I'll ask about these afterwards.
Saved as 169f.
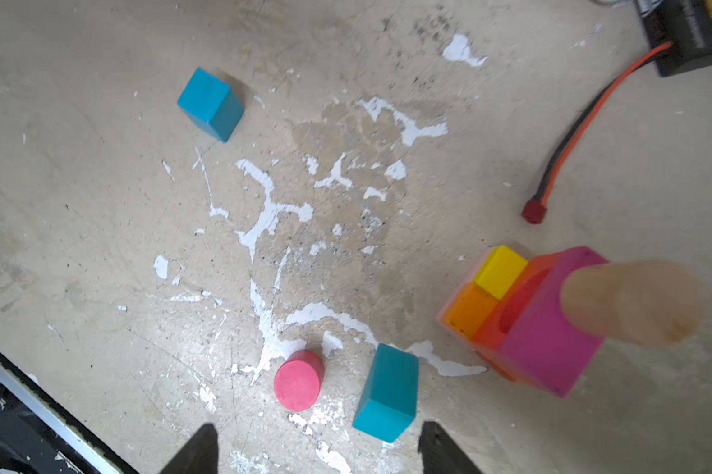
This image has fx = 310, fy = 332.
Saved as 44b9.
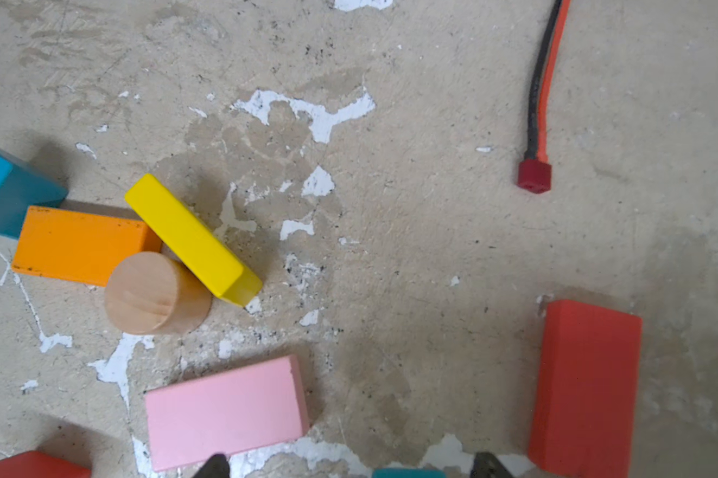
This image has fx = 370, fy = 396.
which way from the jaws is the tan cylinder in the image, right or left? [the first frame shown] right
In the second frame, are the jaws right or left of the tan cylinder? right
